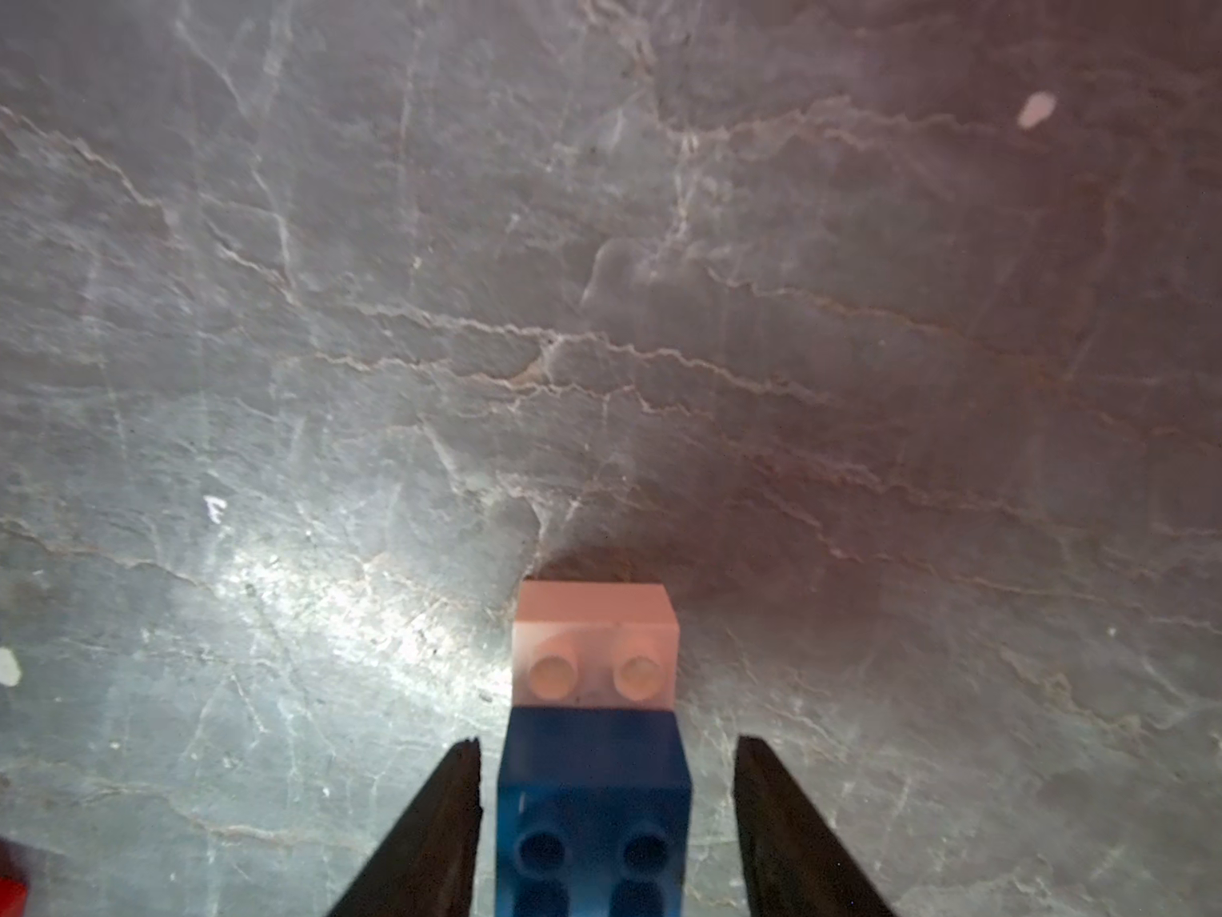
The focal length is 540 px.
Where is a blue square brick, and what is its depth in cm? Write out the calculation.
Pixel: (591, 771)
Edge pixels: (497, 832), (686, 836)
Size in the image = sqrt((686 - 497)^2 + (836 - 832)^2) = 189 px
Actual size: about 3.1 cm
Distance from the camera = focal length * actual size / size in the image = 540 * 3.1 / 189 = 8.9 cm
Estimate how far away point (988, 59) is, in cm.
10.5
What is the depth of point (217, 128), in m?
0.100
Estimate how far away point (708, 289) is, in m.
0.110
